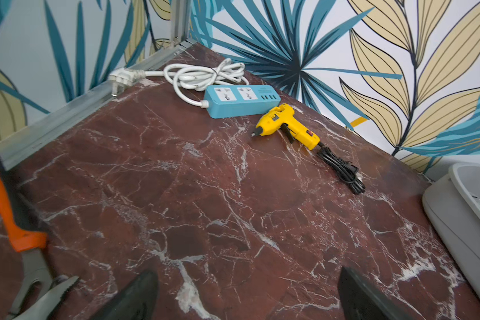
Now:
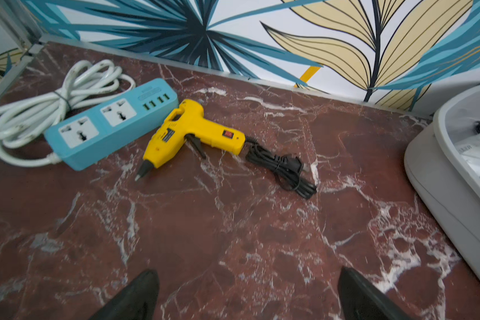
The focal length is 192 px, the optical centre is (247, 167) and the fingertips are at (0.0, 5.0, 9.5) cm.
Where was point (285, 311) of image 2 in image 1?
[341, 257]
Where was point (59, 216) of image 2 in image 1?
[200, 138]
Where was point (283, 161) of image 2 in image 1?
[343, 163]
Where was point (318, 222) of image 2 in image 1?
[363, 213]
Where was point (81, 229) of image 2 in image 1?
[213, 151]
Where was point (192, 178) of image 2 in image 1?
[281, 151]
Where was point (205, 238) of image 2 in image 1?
[289, 189]
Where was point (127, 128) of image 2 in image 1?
[250, 104]
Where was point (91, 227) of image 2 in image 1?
[219, 152]
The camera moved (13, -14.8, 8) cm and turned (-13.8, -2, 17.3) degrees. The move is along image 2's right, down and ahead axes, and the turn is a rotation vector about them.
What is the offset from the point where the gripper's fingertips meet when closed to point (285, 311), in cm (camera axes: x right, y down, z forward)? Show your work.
Match in image 1: (341, 257)
Lens distortion: small
With the camera's turn undone = (341, 257) rotated by (13.8, 2, -17.3) degrees = (358, 177)
Shift in y = 177 − 311 = -134 px
Pixels from centre = 177 − 167 = 10 px
Depth = (focal length × move down − pixels from centre × move ahead) / shift = (192 × (-14.8) − 10 × 8) / (-134) = (-2841.6 − 80) / (-134) = -2921.6 / (-134) = 21.8 cm
Right of the camera ≈ 4.3 cm
Down from the camera ≈ 15.3 cm
From the fingertips = (right, down, depth) − fingertips = (4.3, 15.3, 21.8) − (0.0, 5.0, 9.5) = (4.3, 10.3, 12.3) cm
Between the fingers? no
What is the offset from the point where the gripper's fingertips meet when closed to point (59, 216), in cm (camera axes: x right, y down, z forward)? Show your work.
Match in image 1: (200, 138)
Lens distortion: small
With the camera's turn undone = (200, 138) rotated by (13.8, 2, -17.3) degrees = (190, 105)
Shift in x = 190 − 59 = 131 px
Pixels from centre = 190 − 247 = -57 px
Depth = (focal length × move right − pixels from centre × move ahead) / shift = (192 × 13 − (-57) × 8) / 131 = (2496 − (-456)) / 131 = 2952 / 131 = 22.5 cm
Right of the camera ≈ -22.2 cm
Down from the camera ≈ 5.4 cm
From the fingertips = (right, down, depth) − fingertips = (-22.2, 5.4, 22.5) − (0.0, 5.0, 9.5) = (-22.2, 0.4, 13.0) cm
Between the fingers? no
